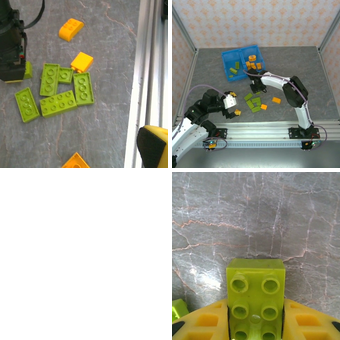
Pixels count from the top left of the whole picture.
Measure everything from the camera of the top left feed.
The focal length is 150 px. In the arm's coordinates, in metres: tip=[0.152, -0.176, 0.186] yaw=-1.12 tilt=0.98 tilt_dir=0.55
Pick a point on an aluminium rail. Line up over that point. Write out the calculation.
Aluminium rail: at (157, 60)
Spot straight below the gripper: (82, 151)
Gap right in the image ≈ 0.162 m
Gap up in the image ≈ 0.163 m
Image right, in the arm's axes = (cos(yaw), sin(yaw)) = (cos(-1.12), sin(-1.12)) = (0.436, -0.900)
Image up, in the arm's axes = (-sin(yaw), cos(yaw)) = (0.900, 0.436)
Move = gap right × image right + gap up × image up = 0.162 × (0.436, -0.900) + 0.163 × (0.900, 0.436) = (0.217, -0.075) m
Goal = tip + move = (0.152, -0.176) + (0.217, -0.075) = (0.369, -0.251) m
Distance to move = √(0.217² + (-0.075)²) = 0.230 m
Already lined up (within 0.02 m)? 0.230 ≥ 0.02, so no
